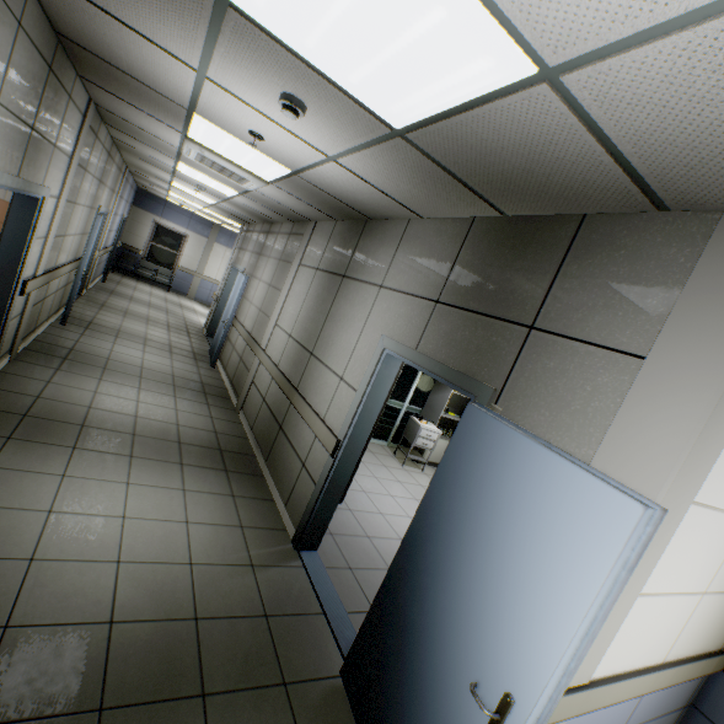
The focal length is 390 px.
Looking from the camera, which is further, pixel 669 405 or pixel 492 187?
pixel 492 187

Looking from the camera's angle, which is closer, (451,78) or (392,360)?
(451,78)

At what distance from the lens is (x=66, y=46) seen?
310 centimetres

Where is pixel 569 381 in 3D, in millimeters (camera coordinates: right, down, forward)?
(1067, 103, 2041)

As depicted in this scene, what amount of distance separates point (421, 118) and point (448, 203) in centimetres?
104

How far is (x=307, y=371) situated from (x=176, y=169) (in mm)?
4816

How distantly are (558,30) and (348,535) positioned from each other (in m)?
4.34

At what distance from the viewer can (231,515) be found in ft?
12.4

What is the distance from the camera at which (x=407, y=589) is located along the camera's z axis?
2.34m

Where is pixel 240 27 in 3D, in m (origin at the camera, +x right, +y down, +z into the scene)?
(-0.58, -1.58, 1.87)

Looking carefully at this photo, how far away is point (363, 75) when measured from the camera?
1833 millimetres

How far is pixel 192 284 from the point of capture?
16.5 m

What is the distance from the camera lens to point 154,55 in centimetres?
259

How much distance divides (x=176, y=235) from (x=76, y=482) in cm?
1494

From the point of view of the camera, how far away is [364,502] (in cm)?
527

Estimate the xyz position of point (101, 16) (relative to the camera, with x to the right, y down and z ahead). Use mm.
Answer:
(-1569, -2073, 2357)

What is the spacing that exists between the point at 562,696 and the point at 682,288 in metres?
1.83

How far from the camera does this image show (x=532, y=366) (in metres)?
2.24

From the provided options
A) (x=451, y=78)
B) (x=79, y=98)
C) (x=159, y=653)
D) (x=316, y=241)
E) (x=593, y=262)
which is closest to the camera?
(x=451, y=78)

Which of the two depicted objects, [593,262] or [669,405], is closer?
[669,405]

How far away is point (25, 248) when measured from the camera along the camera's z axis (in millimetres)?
4023

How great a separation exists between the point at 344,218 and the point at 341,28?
338 cm

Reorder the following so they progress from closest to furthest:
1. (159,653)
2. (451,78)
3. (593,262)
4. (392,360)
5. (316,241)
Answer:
(451,78), (593,262), (159,653), (392,360), (316,241)
